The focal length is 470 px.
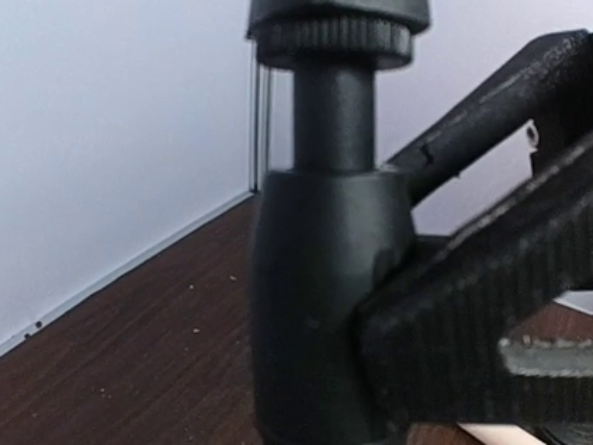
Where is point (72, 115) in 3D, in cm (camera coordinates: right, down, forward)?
(-27.9, -13.3, 53.6)

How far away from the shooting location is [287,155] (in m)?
0.872

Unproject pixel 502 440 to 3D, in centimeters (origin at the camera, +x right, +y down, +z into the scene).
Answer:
(19.5, 20.8, 38.9)

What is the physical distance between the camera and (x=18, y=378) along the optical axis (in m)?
0.460

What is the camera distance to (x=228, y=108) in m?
0.783

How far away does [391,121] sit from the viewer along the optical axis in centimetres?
73.0

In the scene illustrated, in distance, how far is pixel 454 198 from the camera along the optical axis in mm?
720

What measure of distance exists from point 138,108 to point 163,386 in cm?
37.1

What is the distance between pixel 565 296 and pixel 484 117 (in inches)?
26.16

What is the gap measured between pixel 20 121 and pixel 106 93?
0.126m

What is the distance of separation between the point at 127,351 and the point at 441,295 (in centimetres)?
53.1

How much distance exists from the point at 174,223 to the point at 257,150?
0.219 meters

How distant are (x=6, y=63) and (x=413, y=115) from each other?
0.568 meters

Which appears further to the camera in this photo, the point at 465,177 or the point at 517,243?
the point at 465,177

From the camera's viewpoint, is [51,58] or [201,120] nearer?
[51,58]

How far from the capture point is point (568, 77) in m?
0.093

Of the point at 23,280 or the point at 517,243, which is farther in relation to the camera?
the point at 23,280

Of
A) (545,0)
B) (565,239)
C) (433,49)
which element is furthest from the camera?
(433,49)

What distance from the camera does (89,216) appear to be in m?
0.604

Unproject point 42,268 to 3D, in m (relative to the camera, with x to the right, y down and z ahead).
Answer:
(-0.332, 0.058, 0.557)

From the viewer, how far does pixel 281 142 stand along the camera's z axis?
0.865m

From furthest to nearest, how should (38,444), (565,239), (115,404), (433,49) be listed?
1. (433,49)
2. (115,404)
3. (38,444)
4. (565,239)

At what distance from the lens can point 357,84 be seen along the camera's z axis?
2.17 inches
